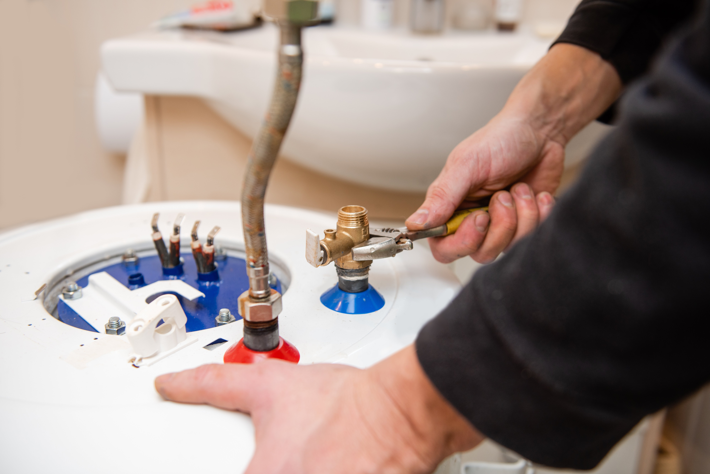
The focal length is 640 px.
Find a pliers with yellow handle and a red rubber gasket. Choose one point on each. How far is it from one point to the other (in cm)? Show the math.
Pliers with yellow handle: at (406, 237), depth ≈ 51.0 cm
Red rubber gasket: at (258, 356), depth ≈ 39.8 cm
Offset across the image ≈ 12.5 cm
Depth offset = 51.0 - 39.8 = 11.2 cm
Distance = √(offset across the image² + depth offset²) = √(12.5² + 11.2²) = 16.8 cm
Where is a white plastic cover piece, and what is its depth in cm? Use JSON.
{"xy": [155, 335], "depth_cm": 40.8}
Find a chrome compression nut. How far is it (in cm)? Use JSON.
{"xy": [260, 307], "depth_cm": 38.2}
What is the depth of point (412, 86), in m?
0.570
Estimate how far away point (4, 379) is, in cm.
38.2
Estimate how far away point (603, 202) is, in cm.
27.5
